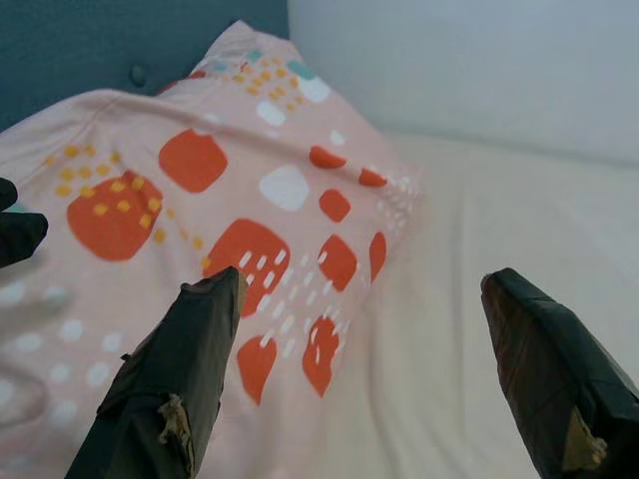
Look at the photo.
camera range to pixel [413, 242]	61 centimeters.
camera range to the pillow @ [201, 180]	34 centimeters.
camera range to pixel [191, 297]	8 centimeters.
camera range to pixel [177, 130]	34 centimeters.
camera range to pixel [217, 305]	8 centimeters.
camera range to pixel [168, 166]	32 centimeters.
